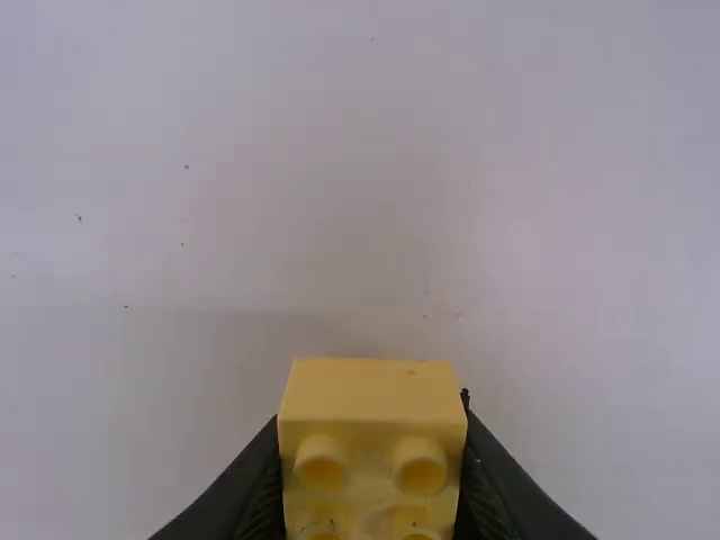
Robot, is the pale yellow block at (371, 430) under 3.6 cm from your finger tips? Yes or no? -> Yes
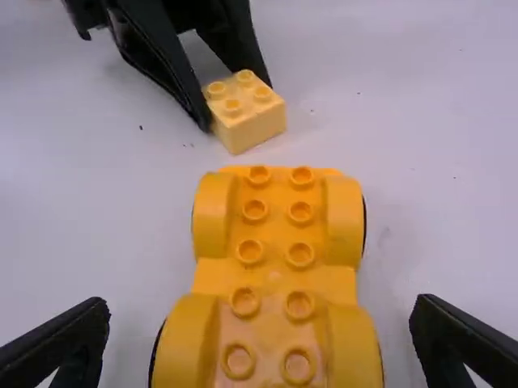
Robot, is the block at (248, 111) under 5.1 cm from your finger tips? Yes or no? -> No
